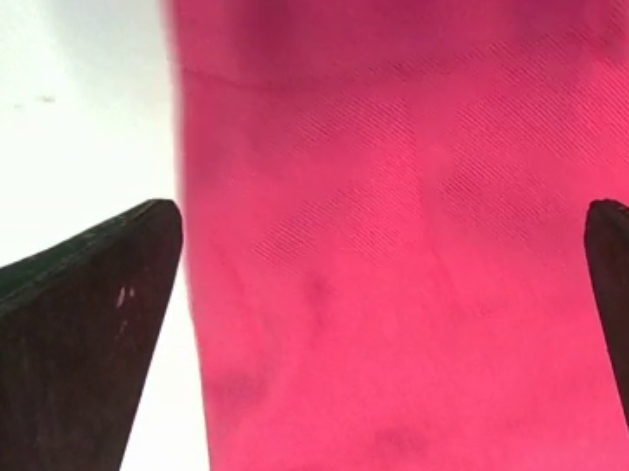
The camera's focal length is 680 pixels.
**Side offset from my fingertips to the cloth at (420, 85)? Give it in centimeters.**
Right 1cm.

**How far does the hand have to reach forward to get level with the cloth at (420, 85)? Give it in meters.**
Approx. 0.06m.

